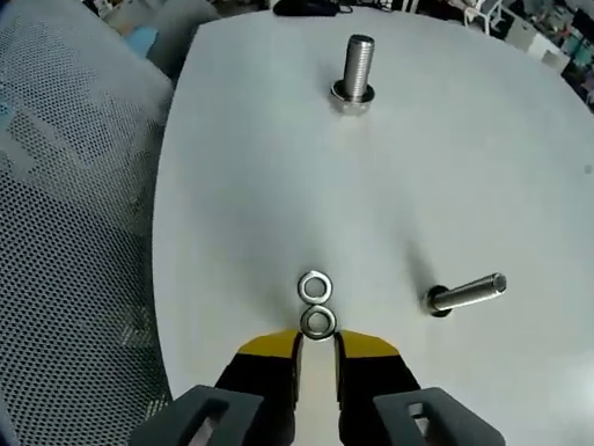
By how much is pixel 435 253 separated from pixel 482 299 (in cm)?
6.2

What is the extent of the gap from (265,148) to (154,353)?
6.77 inches

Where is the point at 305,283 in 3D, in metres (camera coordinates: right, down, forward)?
(0.004, 0.033, 0.133)

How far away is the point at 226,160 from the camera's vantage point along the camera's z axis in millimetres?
172

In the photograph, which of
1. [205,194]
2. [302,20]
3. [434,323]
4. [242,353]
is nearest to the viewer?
[242,353]

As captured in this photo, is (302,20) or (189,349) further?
(302,20)

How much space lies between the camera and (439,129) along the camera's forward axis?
0.595 feet

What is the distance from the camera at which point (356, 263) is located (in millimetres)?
137

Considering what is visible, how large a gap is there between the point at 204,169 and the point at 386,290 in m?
0.148

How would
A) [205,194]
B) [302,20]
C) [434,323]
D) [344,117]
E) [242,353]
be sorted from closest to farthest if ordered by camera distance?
[242,353], [434,323], [205,194], [344,117], [302,20]

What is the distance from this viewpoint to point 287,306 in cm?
12.9

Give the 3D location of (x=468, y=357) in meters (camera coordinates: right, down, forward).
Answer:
(0.106, 0.084, 0.108)

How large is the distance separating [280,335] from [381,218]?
94 mm

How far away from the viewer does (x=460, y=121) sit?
187 millimetres

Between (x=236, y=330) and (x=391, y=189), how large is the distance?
0.132m

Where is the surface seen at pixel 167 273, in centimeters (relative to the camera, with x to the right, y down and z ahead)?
(-8.3, 3.2, 13.9)

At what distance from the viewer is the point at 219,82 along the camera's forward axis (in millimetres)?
218

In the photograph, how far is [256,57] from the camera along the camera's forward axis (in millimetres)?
236

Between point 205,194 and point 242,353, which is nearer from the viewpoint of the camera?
point 242,353

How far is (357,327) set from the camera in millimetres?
123

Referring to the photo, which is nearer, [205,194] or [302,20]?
[205,194]

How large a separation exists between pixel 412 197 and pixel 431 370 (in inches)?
4.45

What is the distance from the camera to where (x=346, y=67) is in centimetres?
15.3
